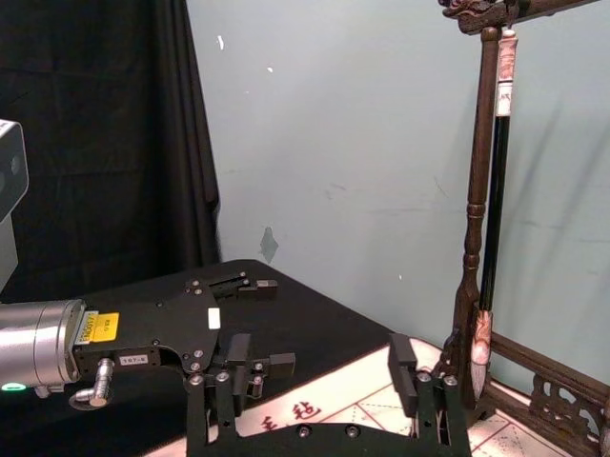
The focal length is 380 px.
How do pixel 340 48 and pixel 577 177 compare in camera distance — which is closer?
pixel 577 177

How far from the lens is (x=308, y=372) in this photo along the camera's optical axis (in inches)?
16.86

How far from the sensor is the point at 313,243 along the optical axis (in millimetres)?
645

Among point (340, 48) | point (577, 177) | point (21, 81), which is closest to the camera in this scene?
point (577, 177)

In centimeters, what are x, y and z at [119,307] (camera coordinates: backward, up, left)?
(-28.5, -6.0, 14.0)

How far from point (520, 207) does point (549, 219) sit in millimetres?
27

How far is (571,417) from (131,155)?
0.871 metres

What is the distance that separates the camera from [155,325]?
275mm

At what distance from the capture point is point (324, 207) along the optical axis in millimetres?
603

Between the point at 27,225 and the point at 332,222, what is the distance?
608 millimetres

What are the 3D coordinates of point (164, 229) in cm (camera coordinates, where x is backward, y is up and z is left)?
(-92.7, -0.3, 34.2)

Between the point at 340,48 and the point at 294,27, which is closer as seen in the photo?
the point at 340,48

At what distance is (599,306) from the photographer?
1.043ft

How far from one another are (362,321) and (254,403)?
0.211 meters

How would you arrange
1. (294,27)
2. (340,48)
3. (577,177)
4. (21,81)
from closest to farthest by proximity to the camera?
(577,177), (340,48), (294,27), (21,81)

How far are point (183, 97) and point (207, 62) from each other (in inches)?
3.79

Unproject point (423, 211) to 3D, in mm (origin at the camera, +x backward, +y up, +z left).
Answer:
(-450, 20, -145)

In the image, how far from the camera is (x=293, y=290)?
65.0cm

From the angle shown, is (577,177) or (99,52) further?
(99,52)

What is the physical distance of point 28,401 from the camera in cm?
39.2

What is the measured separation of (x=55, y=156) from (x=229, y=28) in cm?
43.3

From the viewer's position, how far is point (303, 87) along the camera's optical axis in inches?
23.23

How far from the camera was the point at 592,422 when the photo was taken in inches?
9.70
